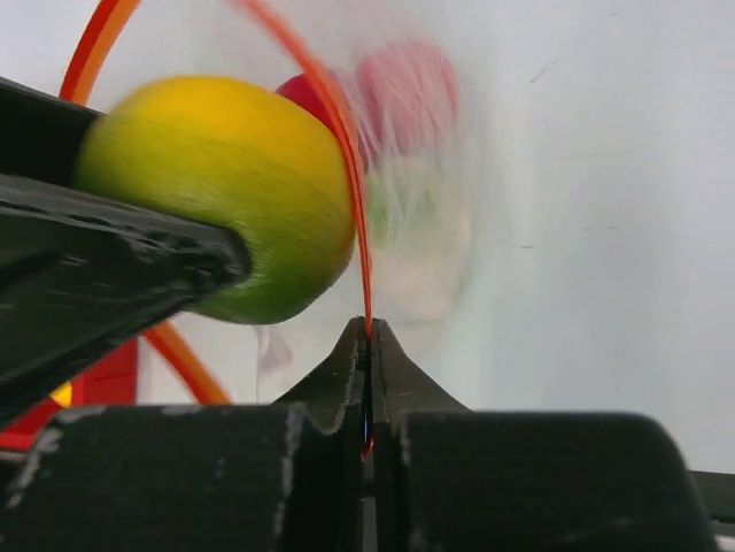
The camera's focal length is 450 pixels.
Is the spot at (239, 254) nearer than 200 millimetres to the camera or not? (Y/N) Y
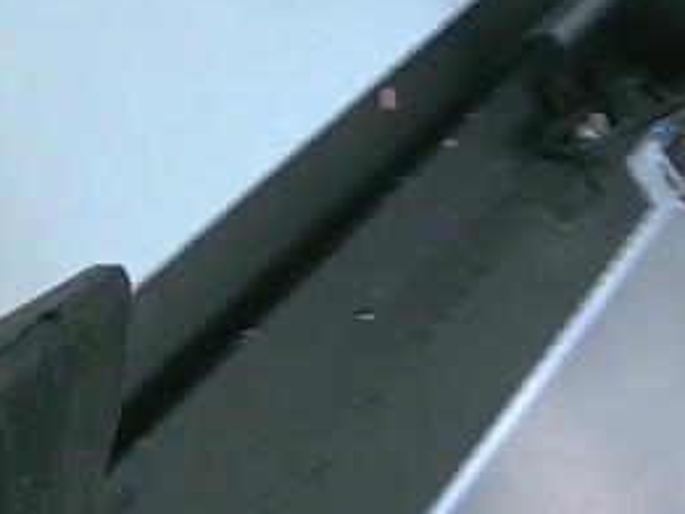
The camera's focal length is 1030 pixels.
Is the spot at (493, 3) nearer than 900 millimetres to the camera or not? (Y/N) Y
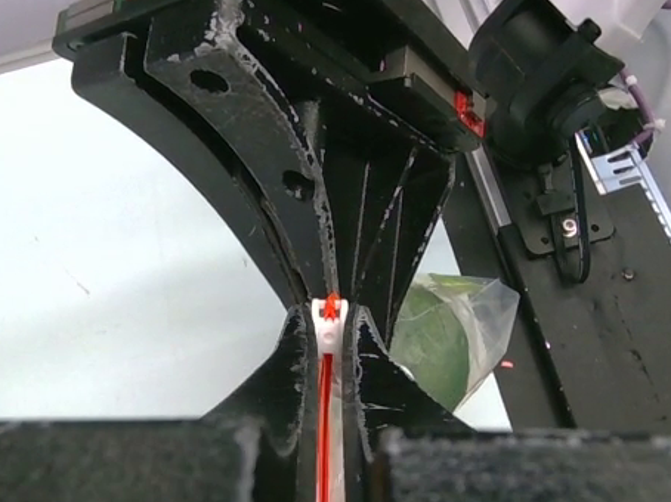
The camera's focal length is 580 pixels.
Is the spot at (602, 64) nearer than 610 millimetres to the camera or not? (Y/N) Y
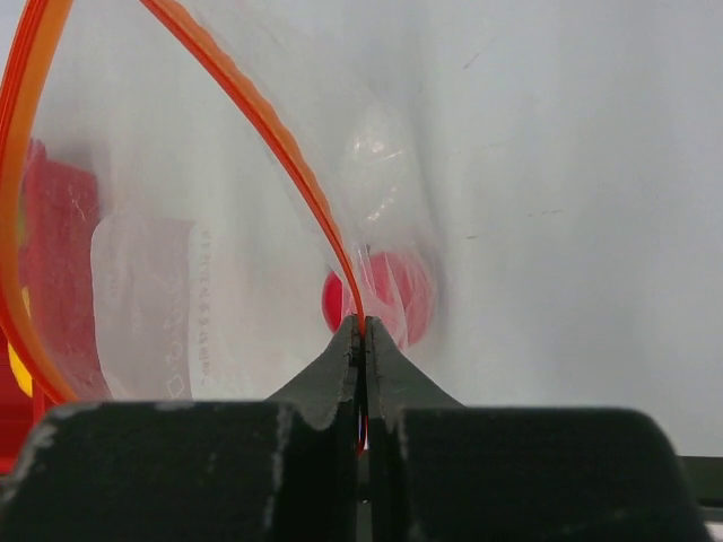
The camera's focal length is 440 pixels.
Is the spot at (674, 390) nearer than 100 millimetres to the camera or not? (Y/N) N
